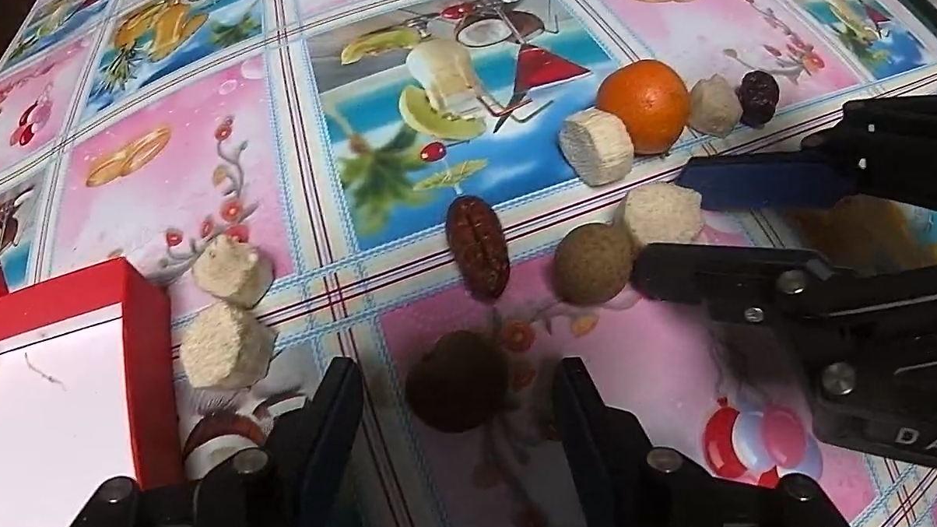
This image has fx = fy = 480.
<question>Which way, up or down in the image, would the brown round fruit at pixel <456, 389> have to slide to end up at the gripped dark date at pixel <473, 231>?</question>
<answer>up</answer>
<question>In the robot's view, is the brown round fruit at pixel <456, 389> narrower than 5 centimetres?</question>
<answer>Yep.</answer>
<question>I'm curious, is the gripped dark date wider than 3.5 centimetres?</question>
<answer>Nope.</answer>
